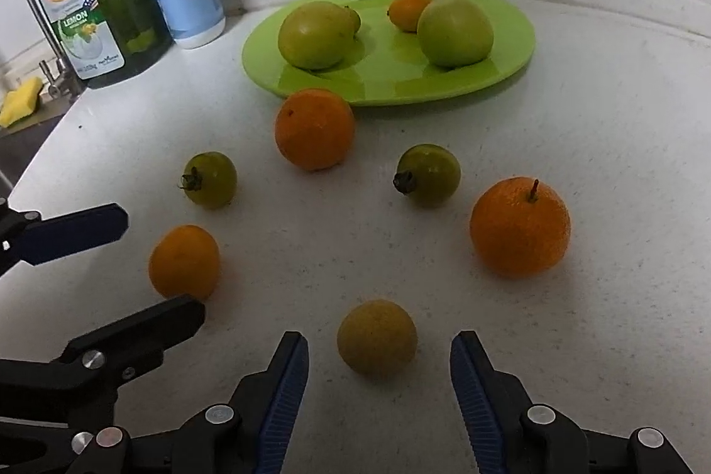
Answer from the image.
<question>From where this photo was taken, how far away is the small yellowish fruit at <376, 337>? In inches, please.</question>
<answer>5 in</answer>
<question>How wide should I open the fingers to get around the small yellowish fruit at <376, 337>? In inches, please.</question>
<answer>1 in</answer>
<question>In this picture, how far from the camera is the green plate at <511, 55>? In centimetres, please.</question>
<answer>22 cm</answer>
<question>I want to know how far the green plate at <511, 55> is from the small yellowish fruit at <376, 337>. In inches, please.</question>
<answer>8 in</answer>
